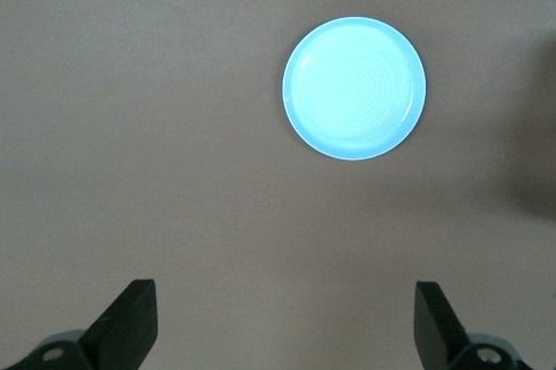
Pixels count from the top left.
### Planning a pinch grasp: is the light blue plate at pixel (352, 74) narrower than the 4 inches finger gap?
No

